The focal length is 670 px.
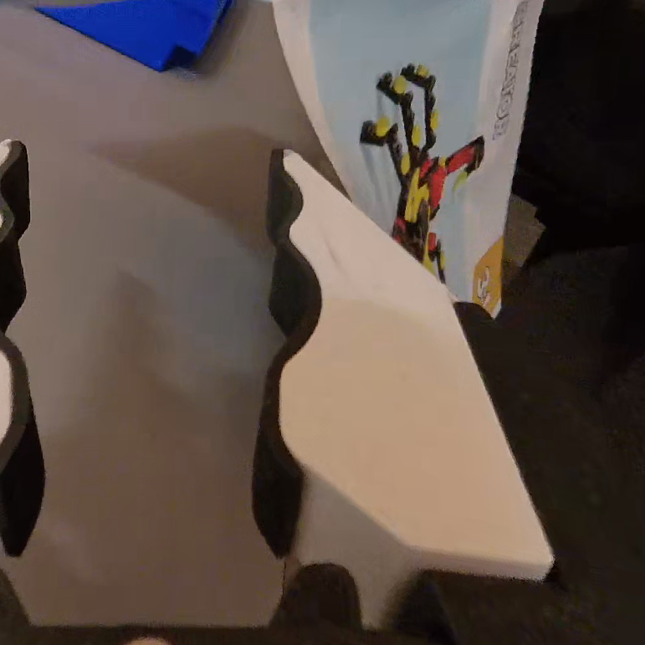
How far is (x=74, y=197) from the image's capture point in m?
0.300

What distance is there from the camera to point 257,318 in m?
0.317

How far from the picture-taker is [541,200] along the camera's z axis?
1.412ft

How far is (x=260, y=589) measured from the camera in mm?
241

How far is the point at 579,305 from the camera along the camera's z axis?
0.364 meters

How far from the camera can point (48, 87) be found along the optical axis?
1.119ft

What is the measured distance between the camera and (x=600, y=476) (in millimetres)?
82

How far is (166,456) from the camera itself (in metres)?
0.248
